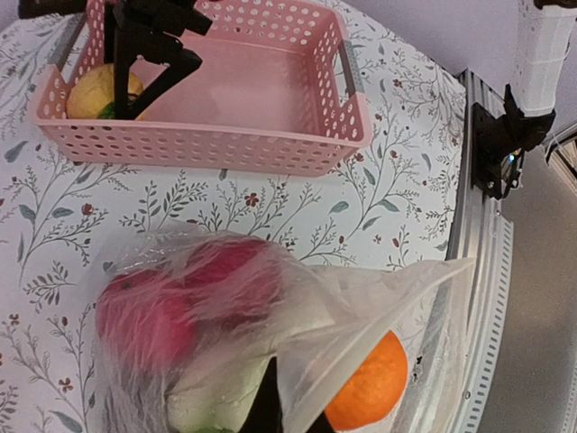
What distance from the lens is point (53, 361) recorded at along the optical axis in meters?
0.193

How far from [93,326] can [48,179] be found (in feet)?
0.488

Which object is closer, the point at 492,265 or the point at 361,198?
the point at 361,198

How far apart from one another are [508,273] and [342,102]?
0.355 meters

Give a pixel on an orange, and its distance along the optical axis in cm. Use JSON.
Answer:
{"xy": [368, 386], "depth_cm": 14.9}

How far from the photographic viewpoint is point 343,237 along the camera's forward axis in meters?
0.314

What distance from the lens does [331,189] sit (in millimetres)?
328

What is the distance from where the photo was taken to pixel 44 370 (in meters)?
0.187

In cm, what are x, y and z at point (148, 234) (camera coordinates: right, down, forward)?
(-12.3, 1.9, 25.7)

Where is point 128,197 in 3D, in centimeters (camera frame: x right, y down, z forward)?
(-14.6, -1.4, 26.1)

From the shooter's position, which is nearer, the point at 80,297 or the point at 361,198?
the point at 80,297

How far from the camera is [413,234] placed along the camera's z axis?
343 millimetres

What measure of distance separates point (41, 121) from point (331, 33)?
1.041 ft

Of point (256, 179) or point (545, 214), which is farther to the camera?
point (545, 214)

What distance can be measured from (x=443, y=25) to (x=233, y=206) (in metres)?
0.559

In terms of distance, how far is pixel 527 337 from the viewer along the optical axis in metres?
0.356

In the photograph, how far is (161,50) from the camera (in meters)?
0.178

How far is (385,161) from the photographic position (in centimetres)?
36.5

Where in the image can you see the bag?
[343, 307]
